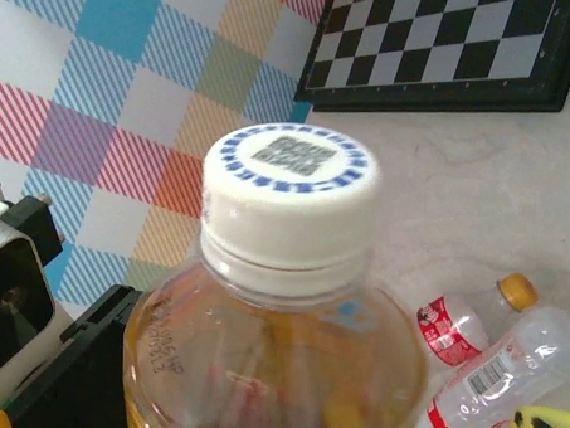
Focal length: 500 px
I need to know: is pixel (123, 163) over 30 cm from the camera?
Answer:
Yes.
From where the camera sits, does pixel (179, 62) lie nearer than pixel (491, 306)?
Answer:
No.
pixel (201, 76) further than 120 cm from cam
Answer:
No.
I want to know how far pixel (72, 312) is from the camera. In cm, please.
Answer:
68.9 cm.
